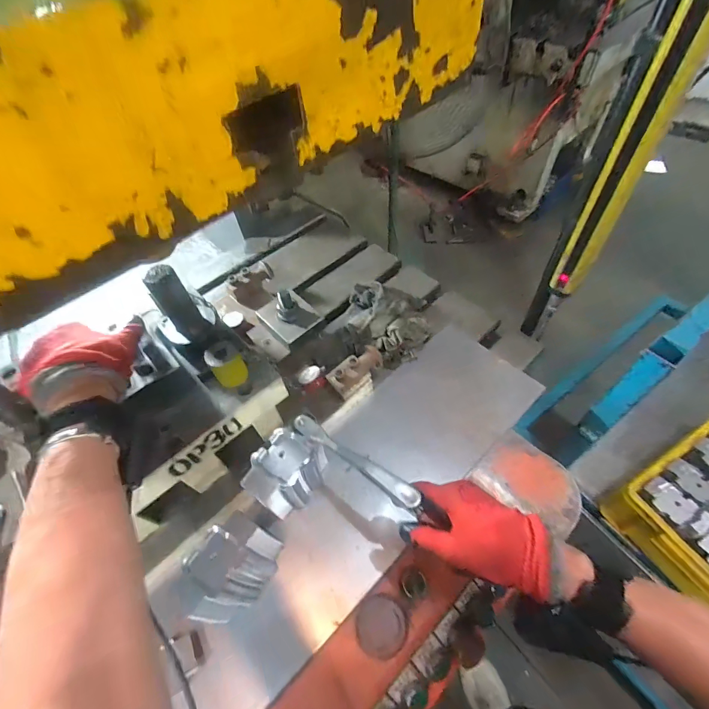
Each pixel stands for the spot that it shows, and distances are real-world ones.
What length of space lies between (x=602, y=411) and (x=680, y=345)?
15.2cm

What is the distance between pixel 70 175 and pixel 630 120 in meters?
0.498

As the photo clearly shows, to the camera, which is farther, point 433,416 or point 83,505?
point 433,416

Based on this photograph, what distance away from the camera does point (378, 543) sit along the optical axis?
484 mm

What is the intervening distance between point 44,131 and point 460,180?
98.14 inches

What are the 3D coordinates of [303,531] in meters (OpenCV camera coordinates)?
(-0.070, 0.241, 0.504)

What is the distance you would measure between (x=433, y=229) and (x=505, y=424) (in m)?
1.908

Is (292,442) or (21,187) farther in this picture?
(292,442)

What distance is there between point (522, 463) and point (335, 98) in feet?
1.542

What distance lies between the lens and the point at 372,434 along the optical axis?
2.178 ft

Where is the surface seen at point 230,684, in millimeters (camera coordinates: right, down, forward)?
(-139, 369, 414)

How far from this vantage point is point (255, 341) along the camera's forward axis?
25.97 inches

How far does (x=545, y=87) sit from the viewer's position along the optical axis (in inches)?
62.50

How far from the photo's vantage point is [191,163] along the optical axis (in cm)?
15.7

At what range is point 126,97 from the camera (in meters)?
0.130

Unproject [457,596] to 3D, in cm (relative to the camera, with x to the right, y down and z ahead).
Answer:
(12.8, 29.9, 45.9)

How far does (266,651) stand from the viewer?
0.434m

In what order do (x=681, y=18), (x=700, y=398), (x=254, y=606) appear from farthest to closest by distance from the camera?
(x=700, y=398), (x=254, y=606), (x=681, y=18)

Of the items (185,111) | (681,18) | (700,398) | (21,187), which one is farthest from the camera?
(700,398)

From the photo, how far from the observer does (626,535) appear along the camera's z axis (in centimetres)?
70.1

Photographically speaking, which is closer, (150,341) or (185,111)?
(185,111)

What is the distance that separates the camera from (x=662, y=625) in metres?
0.274

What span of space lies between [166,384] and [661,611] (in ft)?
1.680
